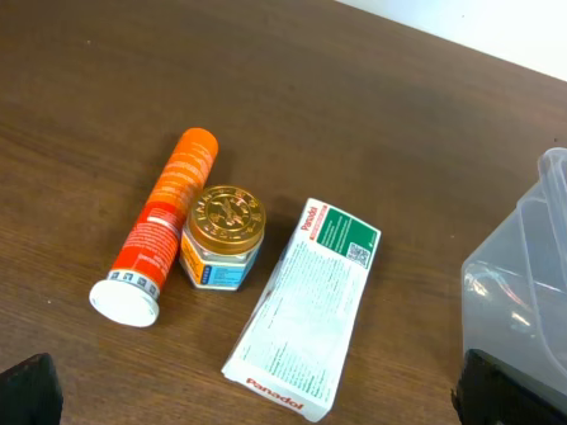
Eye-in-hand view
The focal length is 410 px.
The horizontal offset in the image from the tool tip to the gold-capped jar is 1.9 cm left.
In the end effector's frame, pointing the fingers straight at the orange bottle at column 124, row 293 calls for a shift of 6.6 cm left and 4.2 cm down.
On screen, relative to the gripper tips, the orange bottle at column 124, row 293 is higher.
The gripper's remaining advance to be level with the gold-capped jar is 11.2 cm.
